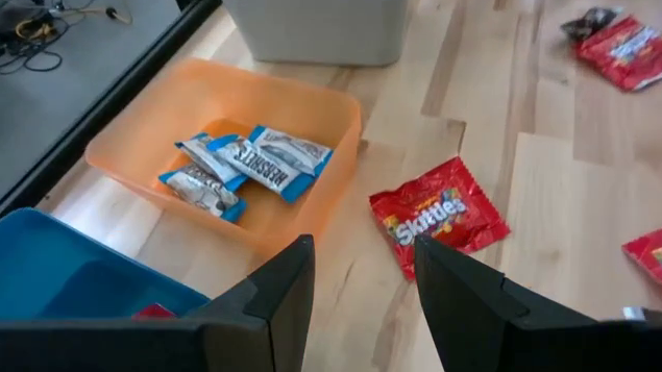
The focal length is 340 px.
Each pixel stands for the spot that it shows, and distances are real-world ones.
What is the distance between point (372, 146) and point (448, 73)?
0.394ft

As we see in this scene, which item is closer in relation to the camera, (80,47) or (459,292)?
(459,292)

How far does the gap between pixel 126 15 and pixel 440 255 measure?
2.800 meters

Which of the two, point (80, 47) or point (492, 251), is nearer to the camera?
point (492, 251)

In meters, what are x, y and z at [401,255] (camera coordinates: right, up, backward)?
(0.051, -0.050, -0.241)

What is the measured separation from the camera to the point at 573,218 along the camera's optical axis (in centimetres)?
24.3

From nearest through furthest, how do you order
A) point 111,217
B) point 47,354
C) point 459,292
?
point 47,354 < point 459,292 < point 111,217

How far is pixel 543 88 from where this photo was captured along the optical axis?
1.032 feet

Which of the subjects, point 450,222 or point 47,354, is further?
point 450,222

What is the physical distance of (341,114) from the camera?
0.262 metres

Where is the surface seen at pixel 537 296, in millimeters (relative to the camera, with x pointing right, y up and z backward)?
(41, -22, -65)

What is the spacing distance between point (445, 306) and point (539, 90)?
0.311 metres

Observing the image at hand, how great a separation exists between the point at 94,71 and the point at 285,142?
7.218 ft

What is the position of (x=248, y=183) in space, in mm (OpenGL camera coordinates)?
(-72, 2, -296)

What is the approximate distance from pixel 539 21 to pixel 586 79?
99mm

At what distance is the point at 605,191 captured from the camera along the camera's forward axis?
0.823 feet

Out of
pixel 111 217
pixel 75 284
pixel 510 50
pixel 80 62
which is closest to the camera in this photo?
pixel 75 284

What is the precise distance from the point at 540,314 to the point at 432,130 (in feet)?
0.861

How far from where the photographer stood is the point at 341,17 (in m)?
0.315

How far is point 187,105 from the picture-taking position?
0.323 m

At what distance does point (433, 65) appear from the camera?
352mm

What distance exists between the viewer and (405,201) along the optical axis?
0.256 metres

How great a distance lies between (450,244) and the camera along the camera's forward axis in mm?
240
